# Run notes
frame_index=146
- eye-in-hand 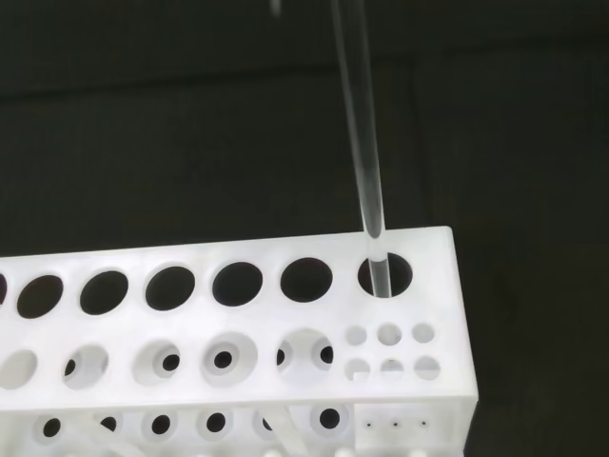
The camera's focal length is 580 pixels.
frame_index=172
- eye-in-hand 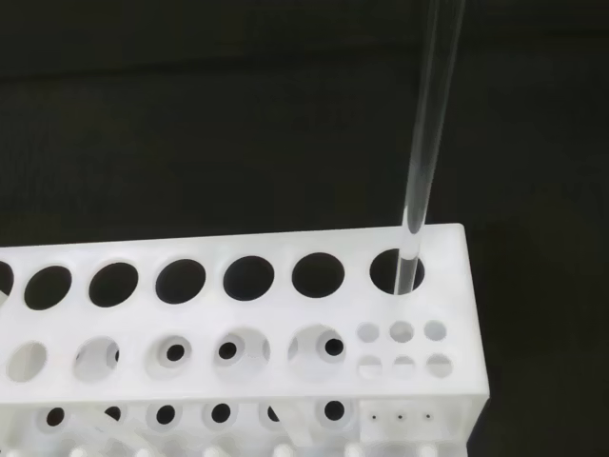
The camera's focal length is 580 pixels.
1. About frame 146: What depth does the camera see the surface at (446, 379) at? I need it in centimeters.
Maybe 20 cm.
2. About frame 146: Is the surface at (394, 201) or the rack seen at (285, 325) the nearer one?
That's the rack seen at (285, 325).
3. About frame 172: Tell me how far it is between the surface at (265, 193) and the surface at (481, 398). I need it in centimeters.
Roughly 20 cm in a straight line.
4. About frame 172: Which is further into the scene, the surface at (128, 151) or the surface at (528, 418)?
the surface at (128, 151)
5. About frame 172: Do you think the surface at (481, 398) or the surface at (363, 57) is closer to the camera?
The closer one is the surface at (481, 398).
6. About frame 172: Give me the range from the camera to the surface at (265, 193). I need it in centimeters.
The camera is 37 cm from the surface at (265, 193).
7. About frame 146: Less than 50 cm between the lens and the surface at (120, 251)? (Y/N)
Y
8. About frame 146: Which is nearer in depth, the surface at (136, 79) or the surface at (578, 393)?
The surface at (578, 393) is closer.
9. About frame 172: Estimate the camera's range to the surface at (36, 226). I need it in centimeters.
About 38 cm.
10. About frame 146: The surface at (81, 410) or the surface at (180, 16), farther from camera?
It would be the surface at (180, 16).
